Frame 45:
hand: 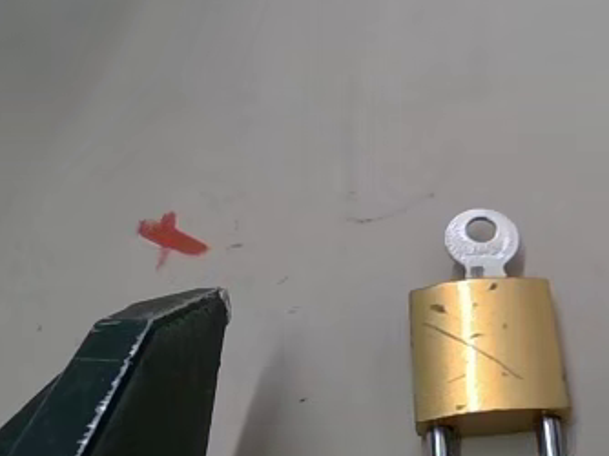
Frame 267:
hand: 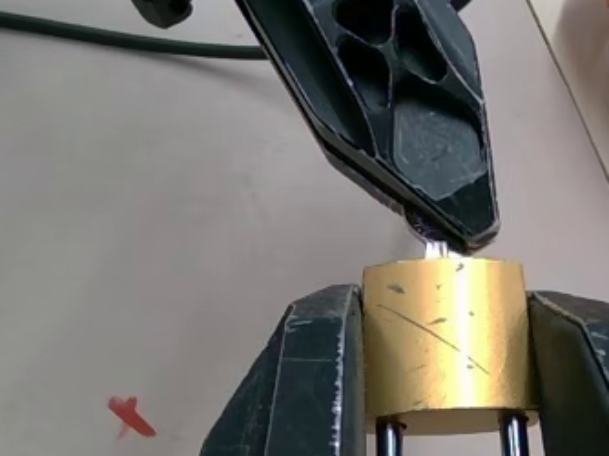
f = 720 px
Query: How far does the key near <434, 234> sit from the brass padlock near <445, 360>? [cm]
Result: 2.2
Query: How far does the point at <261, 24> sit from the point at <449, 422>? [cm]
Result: 6.6
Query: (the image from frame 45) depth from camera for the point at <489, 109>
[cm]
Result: 14.0
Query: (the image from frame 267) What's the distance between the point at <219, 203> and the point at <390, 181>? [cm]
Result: 15.7
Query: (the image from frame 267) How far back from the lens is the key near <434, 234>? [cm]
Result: 10.9
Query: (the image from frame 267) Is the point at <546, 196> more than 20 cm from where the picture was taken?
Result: yep
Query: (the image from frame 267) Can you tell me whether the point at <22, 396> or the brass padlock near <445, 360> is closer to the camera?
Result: brass padlock near <445, 360>
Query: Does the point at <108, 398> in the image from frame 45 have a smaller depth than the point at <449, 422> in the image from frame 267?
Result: yep
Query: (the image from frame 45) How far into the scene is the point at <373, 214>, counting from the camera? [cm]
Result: 13.0
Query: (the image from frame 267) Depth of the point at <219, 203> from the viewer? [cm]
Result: 25.8
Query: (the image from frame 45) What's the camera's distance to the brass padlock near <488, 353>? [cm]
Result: 10.1
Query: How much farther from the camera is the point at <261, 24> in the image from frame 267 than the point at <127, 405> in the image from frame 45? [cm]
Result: 4.7
